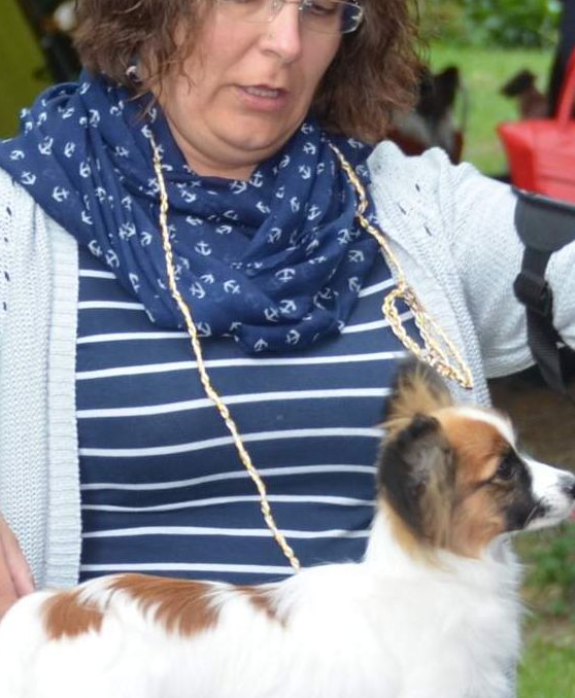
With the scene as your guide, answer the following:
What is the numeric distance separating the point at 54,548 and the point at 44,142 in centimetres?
46

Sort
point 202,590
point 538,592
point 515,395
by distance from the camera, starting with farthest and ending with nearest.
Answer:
point 515,395
point 538,592
point 202,590

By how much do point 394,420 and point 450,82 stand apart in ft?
23.2

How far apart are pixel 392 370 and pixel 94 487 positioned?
1.16ft

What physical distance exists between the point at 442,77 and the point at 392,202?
6613 mm

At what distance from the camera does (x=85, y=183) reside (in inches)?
92.3

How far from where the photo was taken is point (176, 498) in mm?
2319

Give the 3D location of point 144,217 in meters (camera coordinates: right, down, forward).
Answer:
(-0.16, -0.15, 2.35)

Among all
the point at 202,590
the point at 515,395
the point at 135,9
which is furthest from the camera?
the point at 515,395

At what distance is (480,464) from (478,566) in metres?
0.10

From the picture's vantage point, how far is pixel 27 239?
7.56 feet

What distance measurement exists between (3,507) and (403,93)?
0.74 m

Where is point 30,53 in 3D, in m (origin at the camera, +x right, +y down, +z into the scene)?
(-1.13, -1.31, 9.31)

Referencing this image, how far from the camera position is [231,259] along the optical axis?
2.38m

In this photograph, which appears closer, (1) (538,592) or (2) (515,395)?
(1) (538,592)

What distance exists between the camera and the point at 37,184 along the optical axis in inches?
91.8

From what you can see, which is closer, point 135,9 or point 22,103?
point 135,9

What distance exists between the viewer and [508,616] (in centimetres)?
208

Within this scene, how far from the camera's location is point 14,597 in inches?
78.9

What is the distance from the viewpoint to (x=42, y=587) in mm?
2239

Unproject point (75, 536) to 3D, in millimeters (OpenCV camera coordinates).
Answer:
(-228, 202, 2272)

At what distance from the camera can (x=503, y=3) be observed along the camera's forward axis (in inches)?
724
